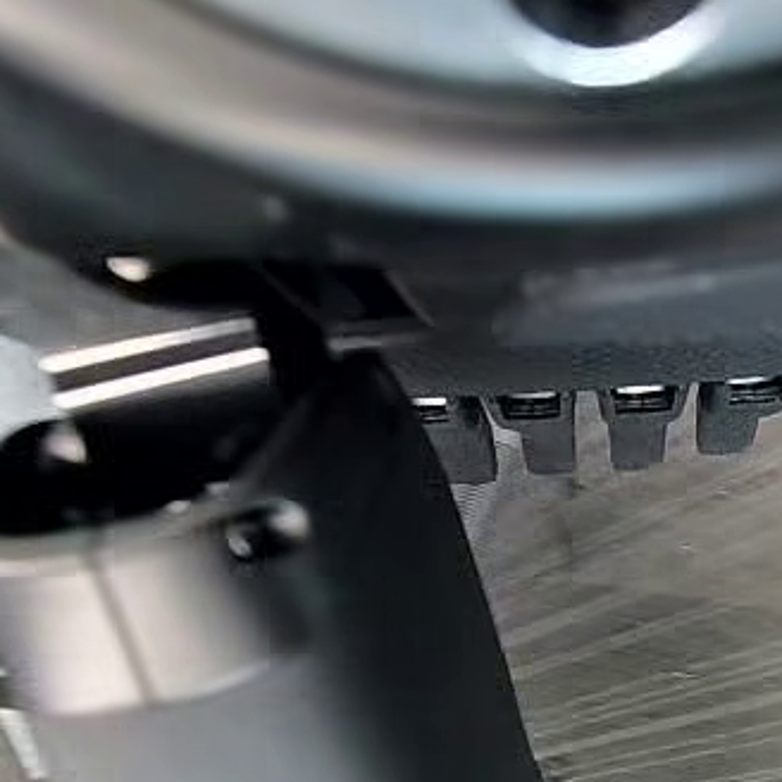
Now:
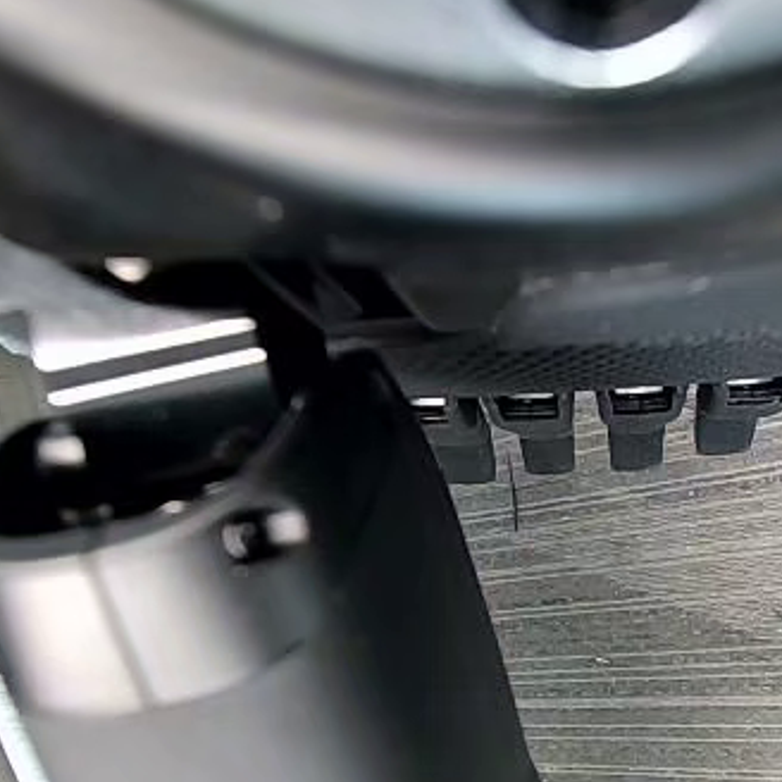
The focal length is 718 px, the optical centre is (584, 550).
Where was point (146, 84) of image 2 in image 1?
on the gripper
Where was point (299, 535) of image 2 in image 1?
on the gripper
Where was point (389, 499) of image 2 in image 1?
on the gripper
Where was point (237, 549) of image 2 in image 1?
on the gripper
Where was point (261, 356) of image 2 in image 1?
on the gripper
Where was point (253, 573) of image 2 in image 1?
on the gripper
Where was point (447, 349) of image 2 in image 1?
on the gripper
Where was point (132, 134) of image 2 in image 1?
on the gripper
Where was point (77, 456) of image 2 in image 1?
on the gripper
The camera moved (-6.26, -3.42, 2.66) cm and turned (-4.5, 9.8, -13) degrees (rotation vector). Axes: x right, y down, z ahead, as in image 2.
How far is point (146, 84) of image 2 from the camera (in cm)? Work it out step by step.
Match in image 1: it moves with the camera, so can't triangulate
Estimated depth ≈ 4.0 cm
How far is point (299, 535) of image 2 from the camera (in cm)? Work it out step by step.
Match in image 1: it moves with the camera, so can't triangulate
Estimated depth ≈ 5.0 cm
